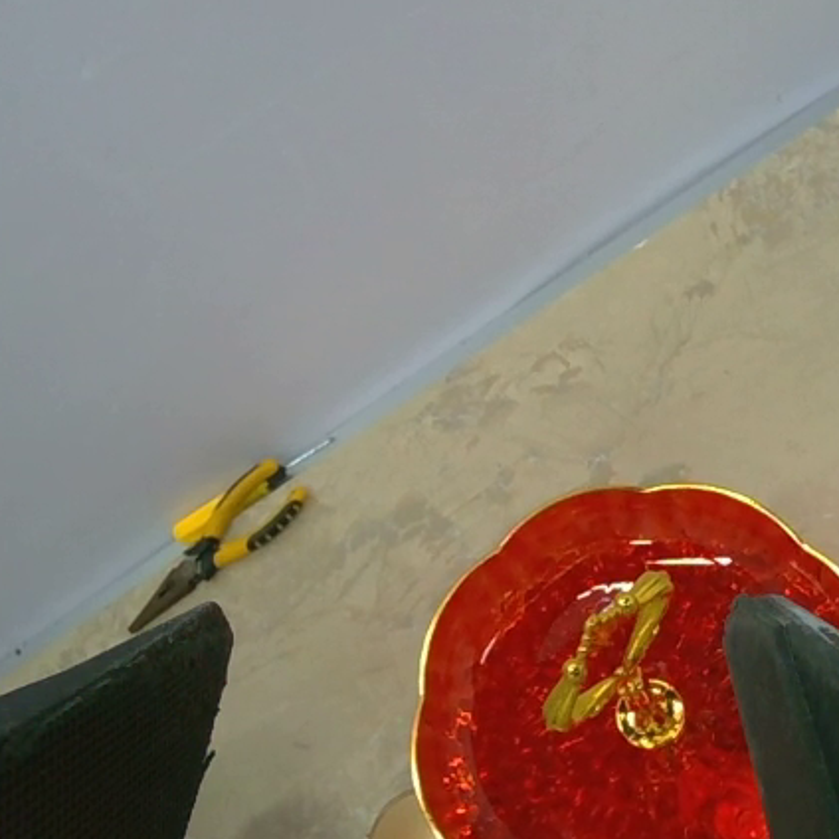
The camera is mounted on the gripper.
the gold handle at [608, 652] axial distance ahead of gripper: 74 millimetres.
the gold handle at [608, 652] sideways distance from gripper: Right by 33 millimetres.
